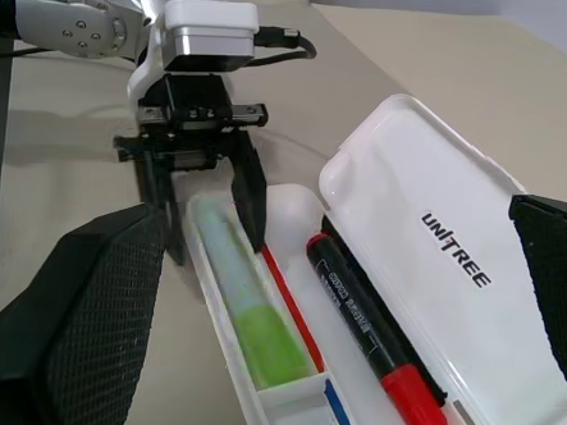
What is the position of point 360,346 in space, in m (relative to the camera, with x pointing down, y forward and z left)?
(0.071, 0.273, -0.041)

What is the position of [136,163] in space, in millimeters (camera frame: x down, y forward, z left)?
(-30, 307, 89)

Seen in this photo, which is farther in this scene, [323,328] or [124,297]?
[323,328]

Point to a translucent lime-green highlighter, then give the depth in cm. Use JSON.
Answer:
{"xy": [247, 314], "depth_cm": 27.1}

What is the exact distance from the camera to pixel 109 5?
0.295 meters

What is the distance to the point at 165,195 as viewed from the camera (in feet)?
0.964

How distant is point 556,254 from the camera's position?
0.085 metres

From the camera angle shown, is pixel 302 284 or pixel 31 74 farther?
pixel 31 74

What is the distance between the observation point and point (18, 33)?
307mm

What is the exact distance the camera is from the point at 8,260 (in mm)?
286

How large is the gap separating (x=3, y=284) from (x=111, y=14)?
0.165 metres

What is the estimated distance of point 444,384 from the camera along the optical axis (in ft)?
0.844

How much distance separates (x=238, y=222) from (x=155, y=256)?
0.227 m

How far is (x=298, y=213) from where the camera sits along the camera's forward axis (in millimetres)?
349

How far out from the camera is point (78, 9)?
294 millimetres

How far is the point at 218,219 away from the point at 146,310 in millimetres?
230

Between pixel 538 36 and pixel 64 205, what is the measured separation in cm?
81.1

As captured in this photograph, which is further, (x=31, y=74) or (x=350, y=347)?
(x=31, y=74)
